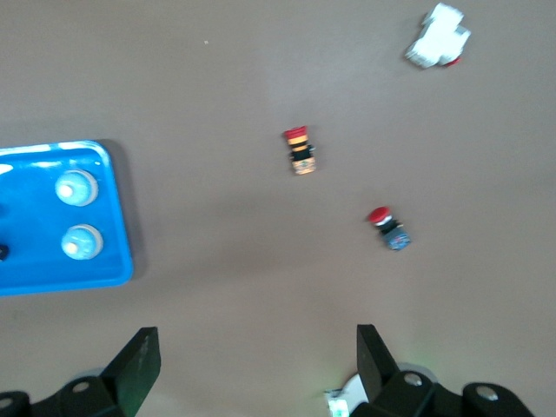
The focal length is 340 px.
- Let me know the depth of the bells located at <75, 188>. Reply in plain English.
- The bells located at <75, 188> sits about 0.563m away.
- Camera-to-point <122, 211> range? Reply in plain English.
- I'd say 0.612m.
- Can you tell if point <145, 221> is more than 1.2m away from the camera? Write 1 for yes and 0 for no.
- 0
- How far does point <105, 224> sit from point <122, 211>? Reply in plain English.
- They're about 0.042m apart.
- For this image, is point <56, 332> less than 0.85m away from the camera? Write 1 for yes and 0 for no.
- 1
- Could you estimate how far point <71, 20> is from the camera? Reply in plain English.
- Roughly 0.541m.
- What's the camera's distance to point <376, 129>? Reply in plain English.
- About 0.576m.
